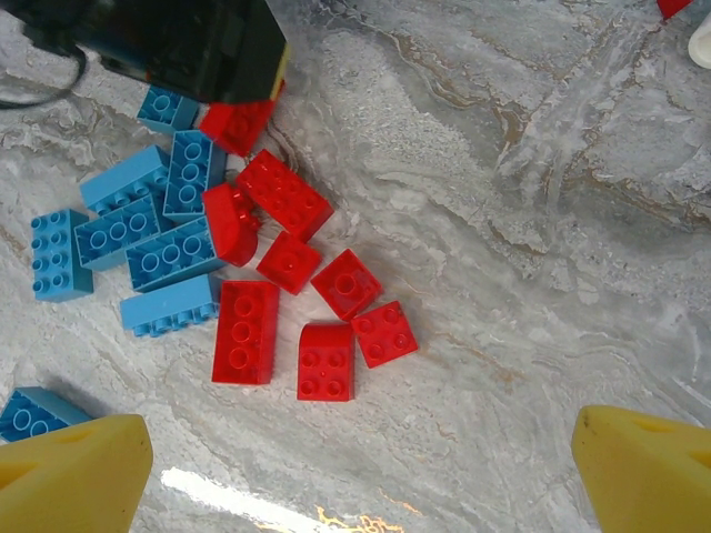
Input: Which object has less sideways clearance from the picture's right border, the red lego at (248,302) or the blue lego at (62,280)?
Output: the red lego
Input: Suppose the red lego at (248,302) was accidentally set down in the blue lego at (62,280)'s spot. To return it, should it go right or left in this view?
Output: right
